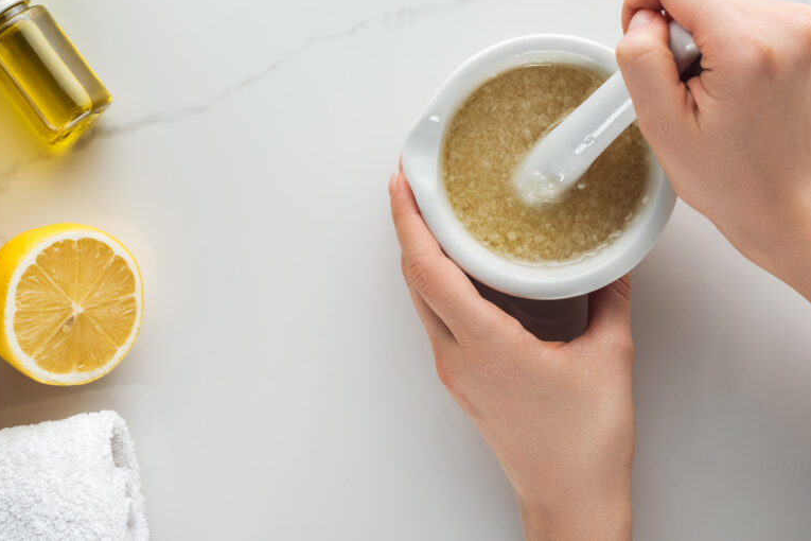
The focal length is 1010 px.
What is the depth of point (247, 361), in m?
0.420
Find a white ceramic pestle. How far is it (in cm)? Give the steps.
Position in the image: (587, 132)
Edge pixels: (519, 194), (689, 34)
Size in the image = √((689 − 519)² + (194 − 34)²) = 233 px
Real size ≈ 8.1 cm
Depth = focal length × real size ÷ size in the image = 1010 × 8.1 ÷ 233 = 35.1 cm
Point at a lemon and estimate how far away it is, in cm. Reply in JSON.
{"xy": [63, 303], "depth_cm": 39.0}
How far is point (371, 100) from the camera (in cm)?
42.1
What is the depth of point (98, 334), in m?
0.399
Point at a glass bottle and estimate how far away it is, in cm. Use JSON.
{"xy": [34, 59], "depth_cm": 39.7}
